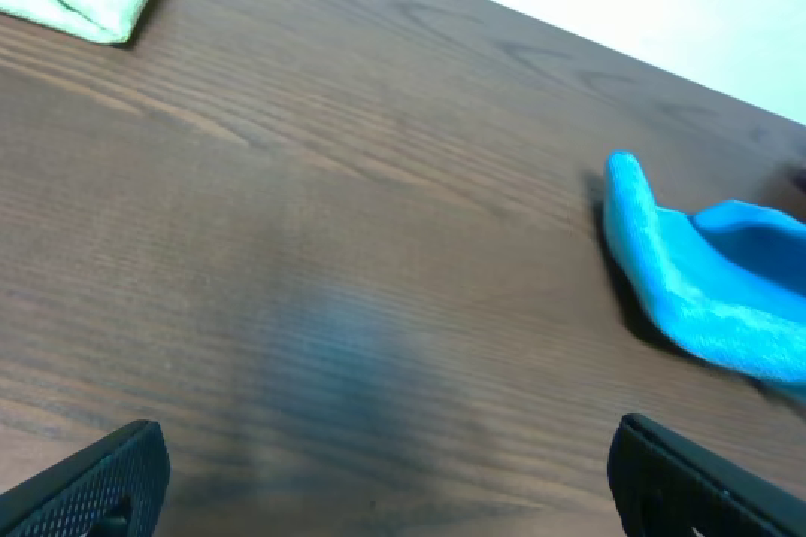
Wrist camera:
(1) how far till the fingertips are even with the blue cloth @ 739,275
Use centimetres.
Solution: 25.2
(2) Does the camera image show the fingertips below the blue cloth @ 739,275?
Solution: yes
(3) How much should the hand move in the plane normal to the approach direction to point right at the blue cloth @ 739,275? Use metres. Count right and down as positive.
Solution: +0.271, +0.091
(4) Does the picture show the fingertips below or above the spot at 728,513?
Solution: above
